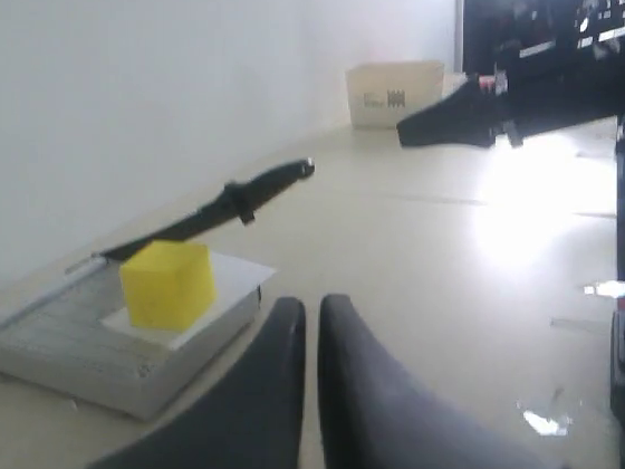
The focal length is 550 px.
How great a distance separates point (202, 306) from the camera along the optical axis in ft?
1.788

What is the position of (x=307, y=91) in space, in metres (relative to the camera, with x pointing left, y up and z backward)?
(0.012, 0.354, -1.339)

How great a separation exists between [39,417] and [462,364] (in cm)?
37.0

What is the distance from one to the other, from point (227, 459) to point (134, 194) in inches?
35.63

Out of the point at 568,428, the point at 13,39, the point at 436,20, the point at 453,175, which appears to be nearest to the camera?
the point at 568,428

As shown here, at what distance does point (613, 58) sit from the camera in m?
0.363

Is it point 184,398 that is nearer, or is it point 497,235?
point 184,398

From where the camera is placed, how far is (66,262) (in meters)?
0.798

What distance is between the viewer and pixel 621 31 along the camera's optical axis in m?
0.361

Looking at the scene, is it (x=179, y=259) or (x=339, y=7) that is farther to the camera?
(x=339, y=7)

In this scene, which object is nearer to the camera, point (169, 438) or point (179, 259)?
point (169, 438)

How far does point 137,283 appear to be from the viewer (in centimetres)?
51.3

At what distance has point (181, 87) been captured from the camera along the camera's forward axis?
957 millimetres

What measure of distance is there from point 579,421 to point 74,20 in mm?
761

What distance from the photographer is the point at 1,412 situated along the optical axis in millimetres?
499

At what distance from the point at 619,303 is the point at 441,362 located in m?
0.197

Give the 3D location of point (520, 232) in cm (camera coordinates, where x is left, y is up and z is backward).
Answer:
(-27.4, 0.3, -72.8)

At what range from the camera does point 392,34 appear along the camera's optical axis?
5.647 feet

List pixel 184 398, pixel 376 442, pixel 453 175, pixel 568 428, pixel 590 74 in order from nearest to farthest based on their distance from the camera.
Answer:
pixel 376 442 < pixel 590 74 < pixel 568 428 < pixel 184 398 < pixel 453 175

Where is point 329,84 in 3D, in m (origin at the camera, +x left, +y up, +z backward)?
(-0.045, 0.395, -1.428)

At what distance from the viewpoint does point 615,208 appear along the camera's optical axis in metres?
0.768

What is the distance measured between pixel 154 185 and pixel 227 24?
13.68 inches

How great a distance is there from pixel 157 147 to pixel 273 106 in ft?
1.194
